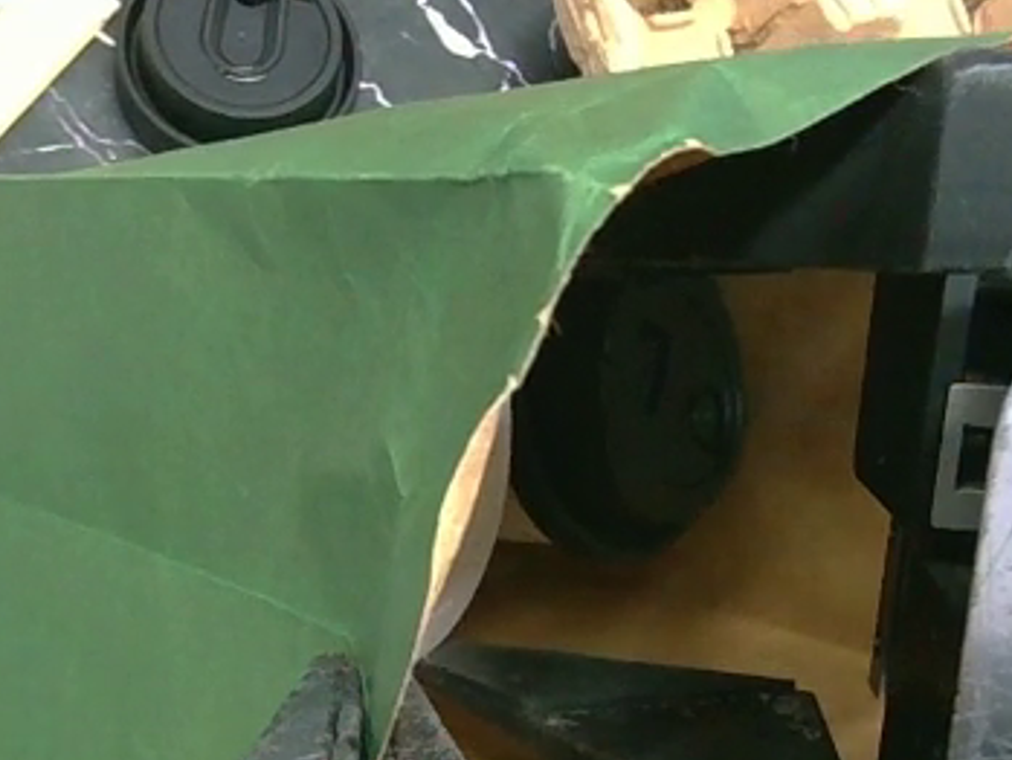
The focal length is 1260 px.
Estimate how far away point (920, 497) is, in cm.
18.1
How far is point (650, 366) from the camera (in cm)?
24.3
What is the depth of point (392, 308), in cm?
12.6
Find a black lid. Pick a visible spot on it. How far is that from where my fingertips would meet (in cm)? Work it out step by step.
Where the fingertips would meet: pixel (363, 687), depth ≈ 14.9 cm
Black lid: pixel (239, 33), depth ≈ 44.4 cm
Forward = object depth - fingertip depth = 44.4 - 14.9 = 29.5 cm
Right of the fingertips ≈ -4.9 cm
Down from the fingertips ≈ -19.6 cm
Straight-line distance = √(forward² + right² + down²) = √(29.5² + (-4.9)² + (-19.6)²) = 35.8 cm
